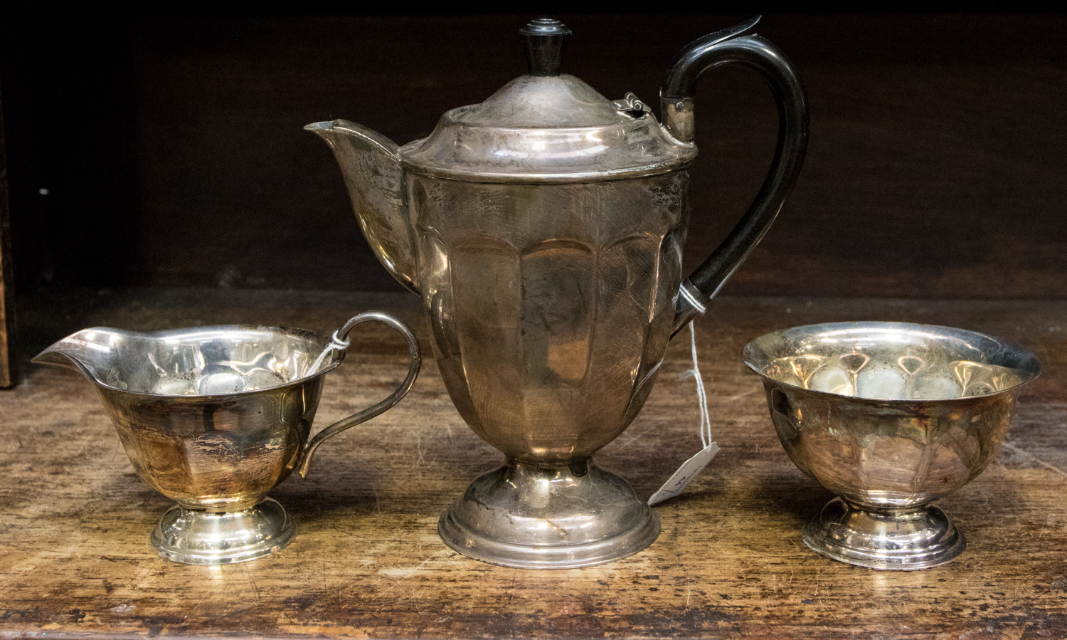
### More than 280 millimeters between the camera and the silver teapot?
Yes.

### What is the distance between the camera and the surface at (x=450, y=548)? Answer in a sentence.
That's 667 millimeters.

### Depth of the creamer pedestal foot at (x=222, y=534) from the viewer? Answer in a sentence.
It's 658 millimeters away.

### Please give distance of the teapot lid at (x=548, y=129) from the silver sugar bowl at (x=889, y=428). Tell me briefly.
roughly 170 millimeters

